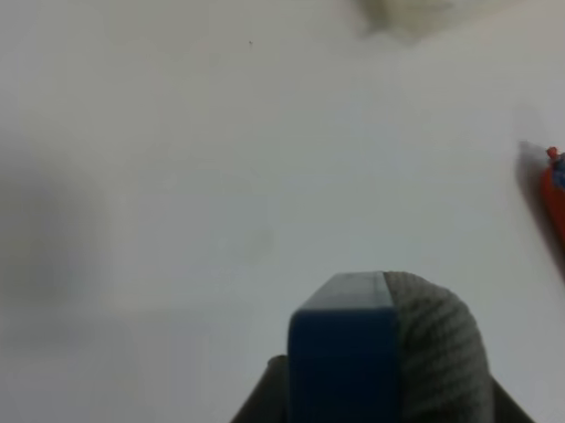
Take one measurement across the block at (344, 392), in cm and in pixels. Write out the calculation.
Physical size: about 1.4 cm
Opposite edges: (289, 393), (401, 391)
Apparent size = sqrt((401 - 289)^2 + (393 - 391)^2) = 112 px
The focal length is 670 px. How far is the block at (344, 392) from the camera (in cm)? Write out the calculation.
Depth = focal length * physical size / apparent size = 670 * 1.4 / 112 = 8.4 cm
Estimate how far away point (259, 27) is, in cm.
27.6
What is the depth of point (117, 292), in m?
0.244
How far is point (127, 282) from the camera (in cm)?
24.6
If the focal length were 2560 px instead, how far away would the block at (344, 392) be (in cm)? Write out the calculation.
Depth = focal length * physical size / apparent size = 2560 * 1.4 / 112 = 32.0 cm
